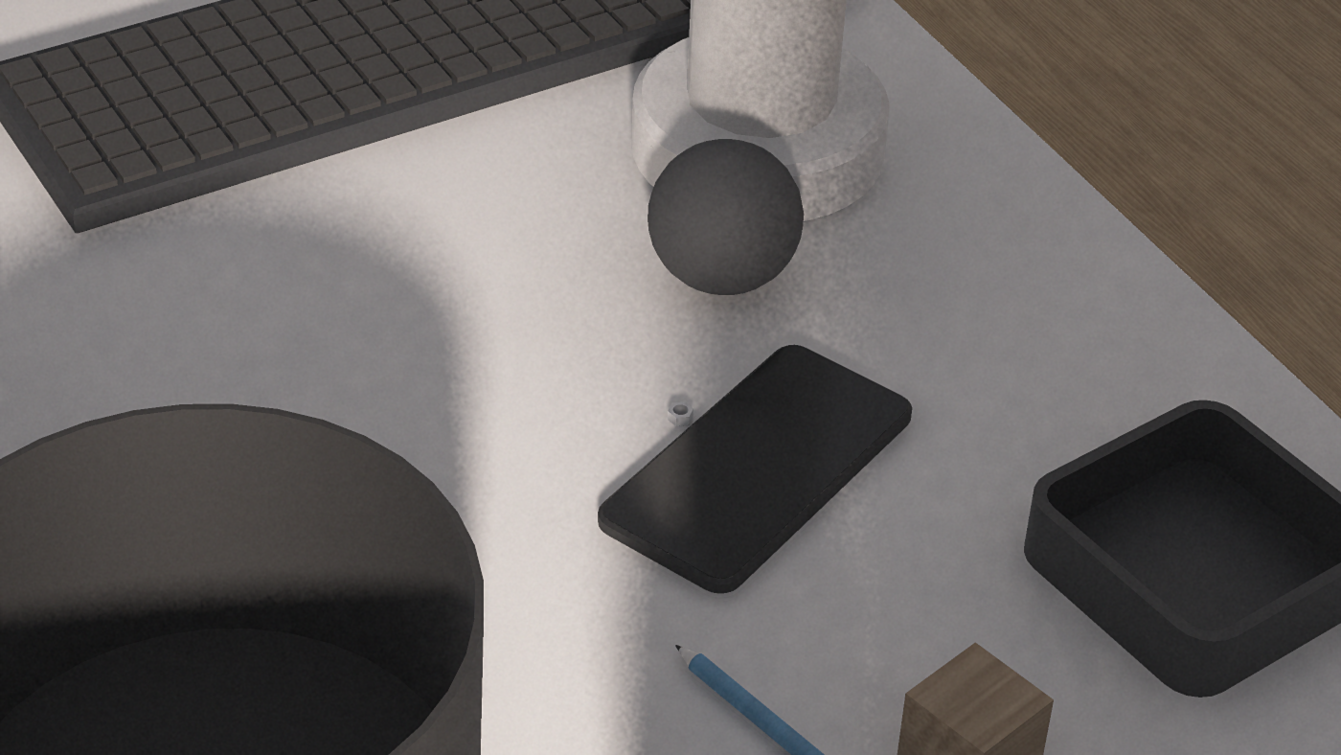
Give me the direct distance from the phone near (754, 468) to the tray near (1193, 545).
Options: 28 cm | 18 cm
-> 18 cm
please estimate depth for the nut near (680, 409)
Options: 115 cm | 168 cm
-> 115 cm
If I'm looking through this camera, how far away is the tray near (1193, 545)?
Options: 497 cm | 1057 cm | 234 cm | 110 cm
-> 110 cm
Estimate the distance from the camera to the phone near (754, 468).
Options: 386 cm | 112 cm | 208 cm | 718 cm
-> 112 cm
So how far is the ball near (725, 217) from the point at (401, 124)?
Options: 9 cm | 20 cm
-> 20 cm
The ball near (725, 217) is how far from the camera?
Options: 255 cm | 116 cm
-> 116 cm
